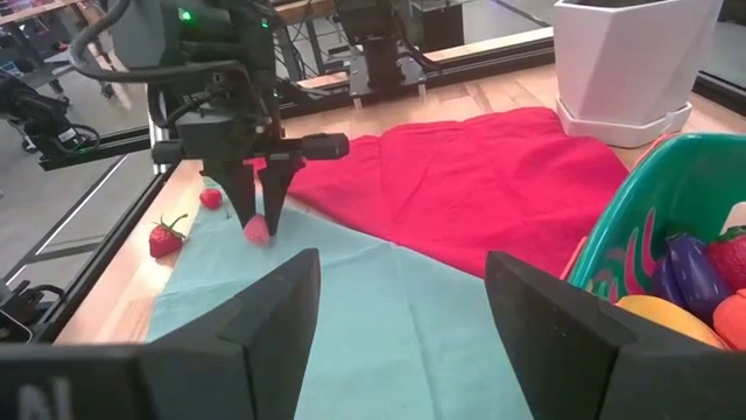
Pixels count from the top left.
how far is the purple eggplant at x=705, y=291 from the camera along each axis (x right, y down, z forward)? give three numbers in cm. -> (19.9, 5.0, 22.2)
